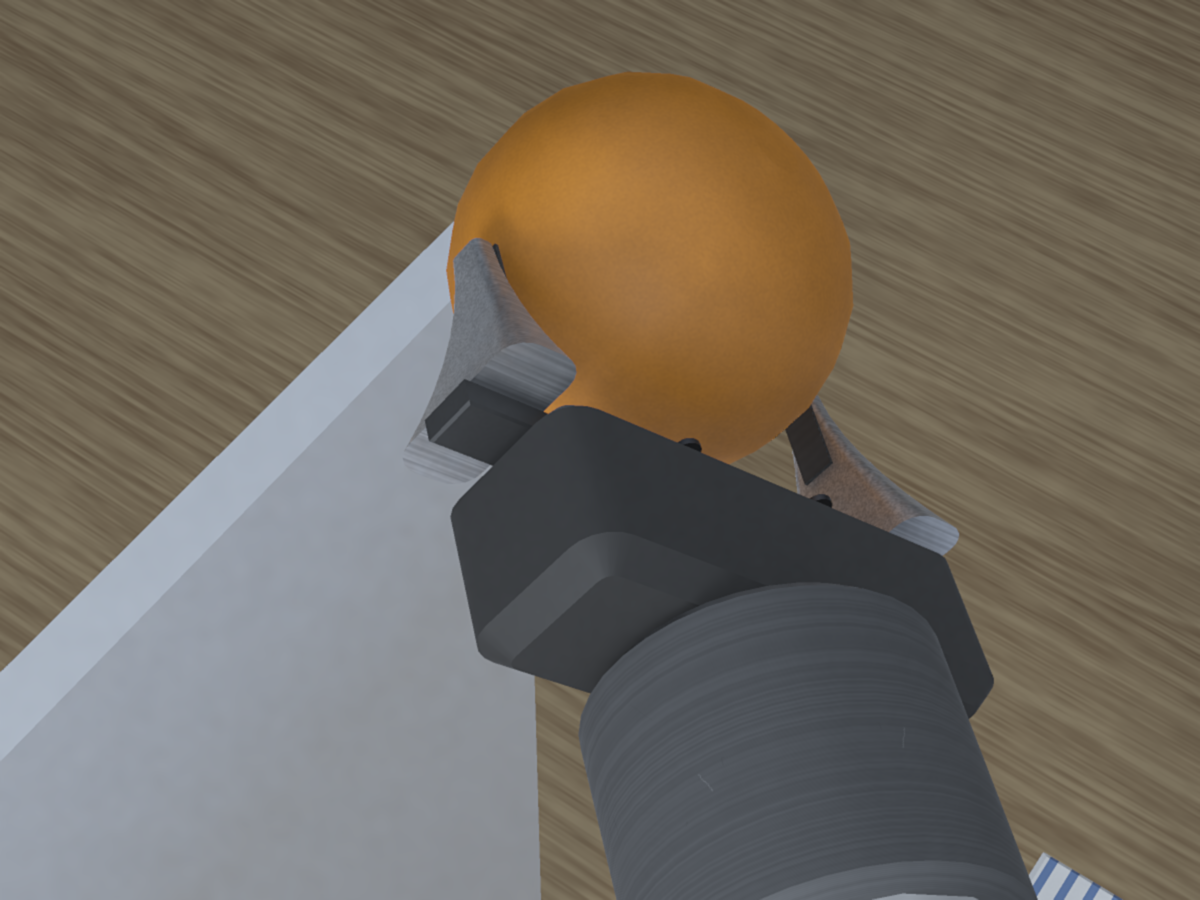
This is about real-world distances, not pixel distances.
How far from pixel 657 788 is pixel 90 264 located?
147.1 centimetres

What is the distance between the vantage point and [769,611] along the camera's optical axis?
33.9 cm

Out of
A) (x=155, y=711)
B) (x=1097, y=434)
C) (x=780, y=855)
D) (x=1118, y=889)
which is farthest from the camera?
(x=1097, y=434)

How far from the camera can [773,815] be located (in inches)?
12.45

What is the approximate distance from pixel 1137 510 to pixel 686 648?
4.302 feet

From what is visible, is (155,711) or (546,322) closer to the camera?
(546,322)

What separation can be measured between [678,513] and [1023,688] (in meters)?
1.20

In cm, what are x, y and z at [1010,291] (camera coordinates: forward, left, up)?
(171.7, -33.4, 12.9)

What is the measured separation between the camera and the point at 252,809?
0.74 metres

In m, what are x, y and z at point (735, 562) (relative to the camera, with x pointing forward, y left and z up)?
(0.353, -0.023, -0.019)

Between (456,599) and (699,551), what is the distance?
1.552 ft

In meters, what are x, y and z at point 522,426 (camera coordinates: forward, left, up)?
(0.362, 0.013, 0.004)

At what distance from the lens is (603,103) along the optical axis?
40.6 centimetres

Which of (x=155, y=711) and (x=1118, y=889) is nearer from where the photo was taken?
(x=155, y=711)

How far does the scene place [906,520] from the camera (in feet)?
1.36

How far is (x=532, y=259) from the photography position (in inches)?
15.62

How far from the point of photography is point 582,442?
0.35 m

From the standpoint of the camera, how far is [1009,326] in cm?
169.5

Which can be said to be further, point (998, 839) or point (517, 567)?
point (517, 567)

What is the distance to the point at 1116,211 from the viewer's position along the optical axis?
177.0 centimetres

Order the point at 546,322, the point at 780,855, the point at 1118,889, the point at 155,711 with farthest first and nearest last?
the point at 1118,889 → the point at 155,711 → the point at 546,322 → the point at 780,855

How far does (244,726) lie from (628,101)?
362 mm

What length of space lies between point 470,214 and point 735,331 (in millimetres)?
59
